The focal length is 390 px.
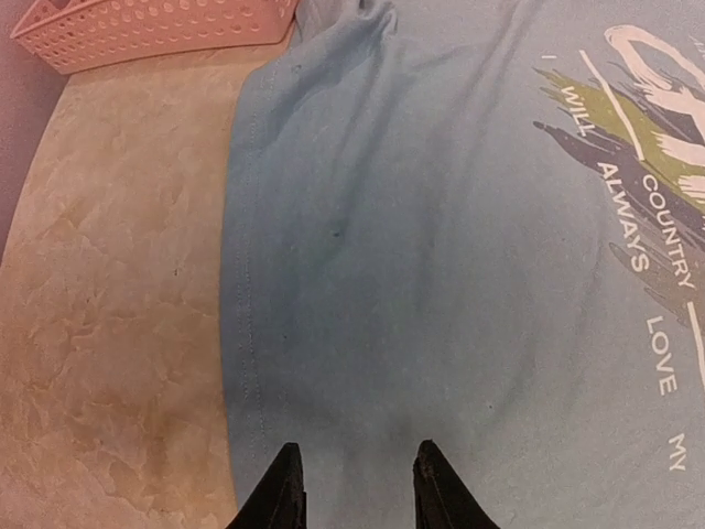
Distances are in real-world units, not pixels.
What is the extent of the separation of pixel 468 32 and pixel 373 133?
4.58 inches

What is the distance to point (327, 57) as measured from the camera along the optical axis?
0.800 ft

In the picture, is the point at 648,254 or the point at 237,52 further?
the point at 237,52

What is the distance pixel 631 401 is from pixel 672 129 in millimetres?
186

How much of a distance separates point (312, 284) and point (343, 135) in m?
0.092

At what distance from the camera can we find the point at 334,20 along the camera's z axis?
0.256 metres

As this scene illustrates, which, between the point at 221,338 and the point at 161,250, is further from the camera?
the point at 161,250

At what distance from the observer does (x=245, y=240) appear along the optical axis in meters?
0.209

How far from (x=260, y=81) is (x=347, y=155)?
9.4 cm

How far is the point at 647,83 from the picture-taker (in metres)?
0.206

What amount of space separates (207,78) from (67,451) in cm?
28.4

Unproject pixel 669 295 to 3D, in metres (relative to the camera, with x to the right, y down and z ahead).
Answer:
(0.177, 0.017, 0.168)

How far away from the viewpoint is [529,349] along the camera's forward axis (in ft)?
0.567

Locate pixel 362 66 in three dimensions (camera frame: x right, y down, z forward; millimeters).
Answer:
(6, -132, 237)

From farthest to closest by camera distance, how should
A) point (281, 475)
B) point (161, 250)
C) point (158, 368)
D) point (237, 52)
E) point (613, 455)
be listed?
point (237, 52), point (161, 250), point (158, 368), point (613, 455), point (281, 475)

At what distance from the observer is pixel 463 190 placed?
0.662ft

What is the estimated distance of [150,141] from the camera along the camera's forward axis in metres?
0.246

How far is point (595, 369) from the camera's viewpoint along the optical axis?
165 millimetres

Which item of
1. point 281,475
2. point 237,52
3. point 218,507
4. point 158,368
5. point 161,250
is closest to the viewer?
point 281,475

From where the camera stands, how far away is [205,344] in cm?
19.7

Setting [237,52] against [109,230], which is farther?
[237,52]

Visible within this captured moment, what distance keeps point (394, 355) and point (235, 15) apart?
242 mm

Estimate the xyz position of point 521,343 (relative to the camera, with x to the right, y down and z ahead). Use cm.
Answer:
(8.1, 3.8, 17.4)
